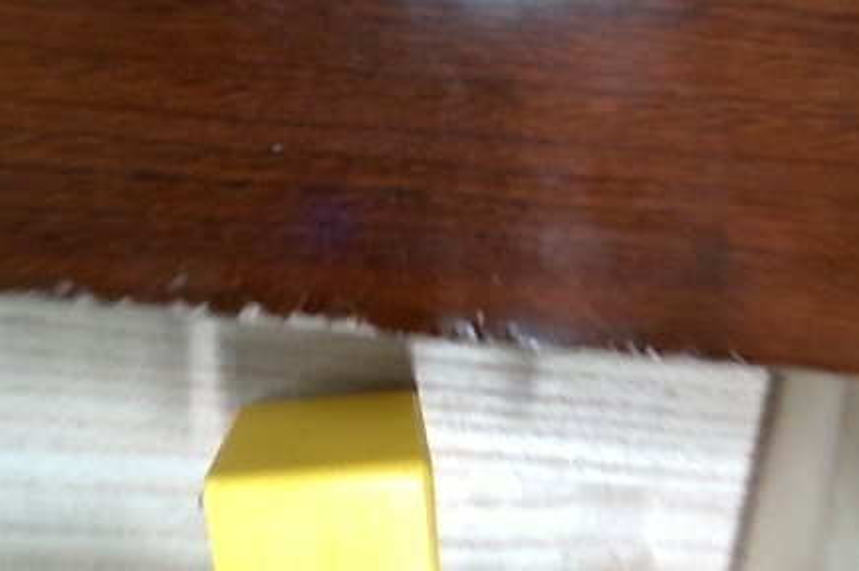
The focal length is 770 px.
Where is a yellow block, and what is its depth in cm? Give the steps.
Location: (320, 484)
Edge pixels: (213, 546), (434, 522)
Apparent size = sqrt((434 - 213)^2 + (546 - 522)^2) = 222 px
Actual size ≈ 4.8 cm
Depth = focal length * actual size / apparent size = 770 * 4.8 / 222 = 16.6 cm
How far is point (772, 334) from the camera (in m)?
0.12
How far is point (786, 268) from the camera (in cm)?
12.3
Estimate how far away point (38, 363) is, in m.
0.20
